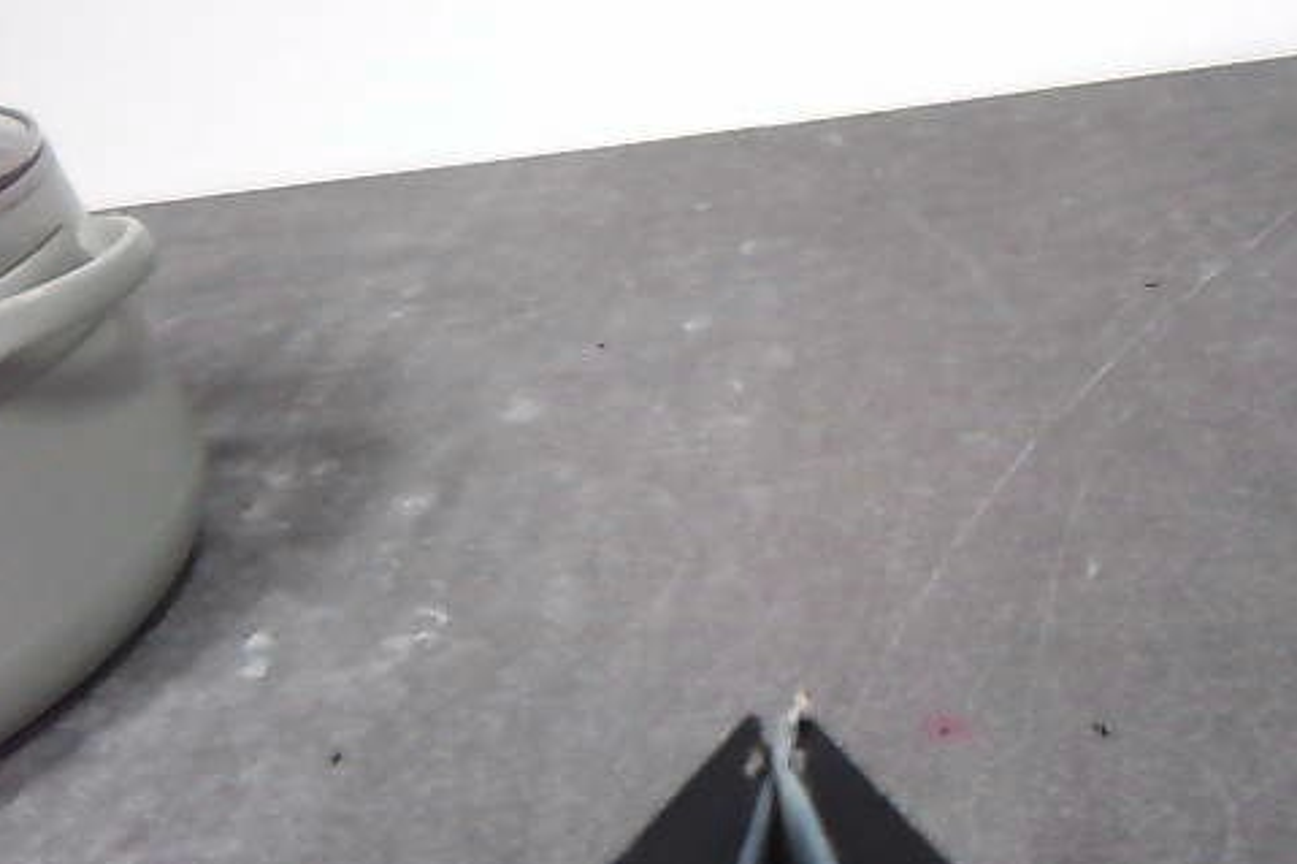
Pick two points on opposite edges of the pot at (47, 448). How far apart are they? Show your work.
Actual span ~ 16.2 cm
Edge pixels: (46, 142), (46, 708)
Apparent span = 708 - 142 = 566 px
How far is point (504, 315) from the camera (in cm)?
55.3
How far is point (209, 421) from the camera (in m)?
0.505
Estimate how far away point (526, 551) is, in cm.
39.0
